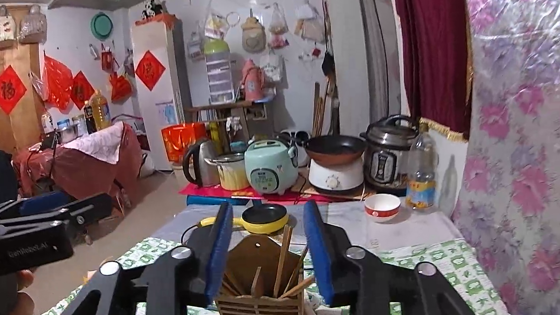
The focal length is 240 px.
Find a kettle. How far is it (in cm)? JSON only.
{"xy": [206, 175], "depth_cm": 114.0}
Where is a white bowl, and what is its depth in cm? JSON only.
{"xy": [382, 207], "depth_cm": 67.5}
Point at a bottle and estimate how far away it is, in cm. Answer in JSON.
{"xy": [421, 157], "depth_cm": 67.4}
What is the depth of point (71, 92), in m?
1.924
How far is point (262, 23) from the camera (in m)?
2.258
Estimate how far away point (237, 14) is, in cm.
227.4
